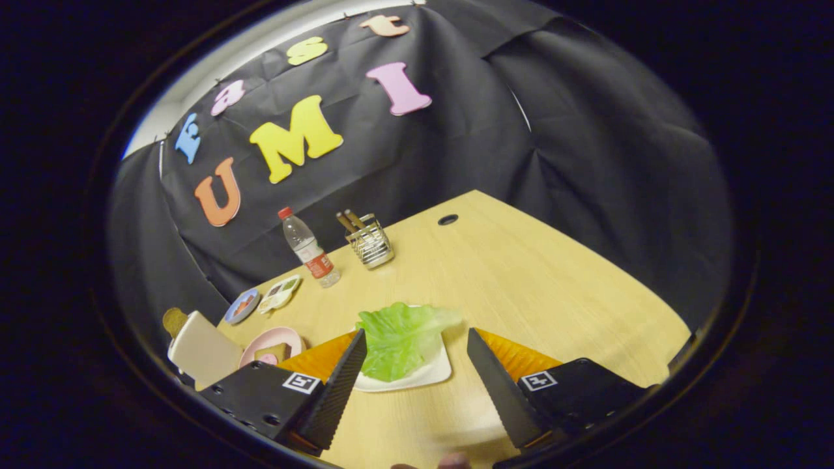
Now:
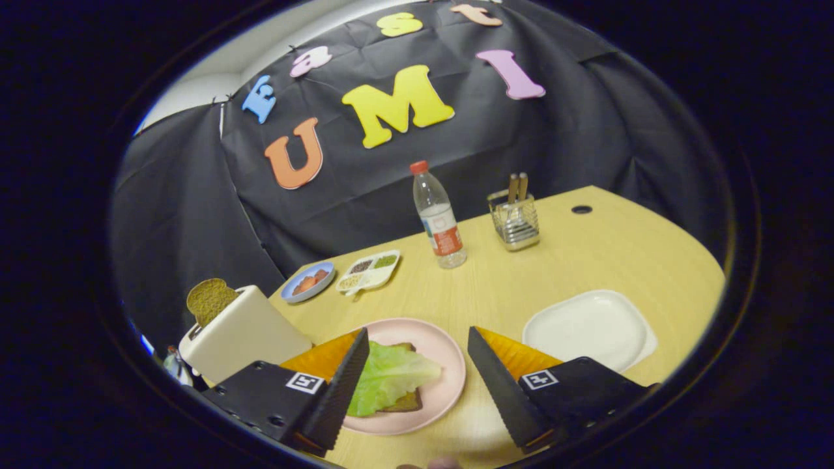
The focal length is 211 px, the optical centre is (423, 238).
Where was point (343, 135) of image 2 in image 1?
[255, 171]
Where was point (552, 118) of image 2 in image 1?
[442, 126]
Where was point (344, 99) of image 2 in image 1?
[251, 138]
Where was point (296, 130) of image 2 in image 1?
[216, 170]
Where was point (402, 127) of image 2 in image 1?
[300, 161]
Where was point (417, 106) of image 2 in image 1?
[311, 138]
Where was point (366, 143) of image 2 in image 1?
[272, 179]
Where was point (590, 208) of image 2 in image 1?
[457, 217]
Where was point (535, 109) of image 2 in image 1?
[422, 120]
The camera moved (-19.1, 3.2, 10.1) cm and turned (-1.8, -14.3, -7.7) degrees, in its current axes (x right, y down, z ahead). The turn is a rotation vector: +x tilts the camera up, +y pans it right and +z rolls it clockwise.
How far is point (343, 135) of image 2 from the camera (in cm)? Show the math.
Same point in image 1: (255, 171)
Lens distortion: too large to triangulate
Depth ≈ 68.8 cm
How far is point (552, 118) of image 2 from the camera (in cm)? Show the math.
Same point in image 1: (442, 126)
Lens distortion: too large to triangulate
Depth ≈ 55.5 cm
